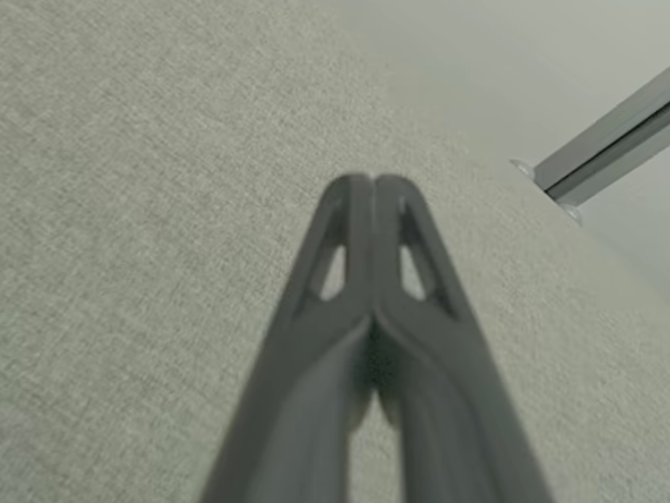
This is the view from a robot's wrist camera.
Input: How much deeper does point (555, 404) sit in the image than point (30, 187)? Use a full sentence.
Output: The difference in camera distance, point (555, 404) minus point (30, 187), is 97 mm.
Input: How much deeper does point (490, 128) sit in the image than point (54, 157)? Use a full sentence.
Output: The difference in camera distance, point (490, 128) minus point (54, 157), is 523 mm.
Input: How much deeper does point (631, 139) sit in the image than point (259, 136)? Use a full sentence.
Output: The difference in camera distance, point (631, 139) minus point (259, 136), is 440 mm.
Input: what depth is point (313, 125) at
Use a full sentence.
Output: The distance between the lens and point (313, 125) is 325 mm.
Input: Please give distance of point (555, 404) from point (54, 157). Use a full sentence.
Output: distance from point (555, 404) to point (54, 157) is roughly 212 mm
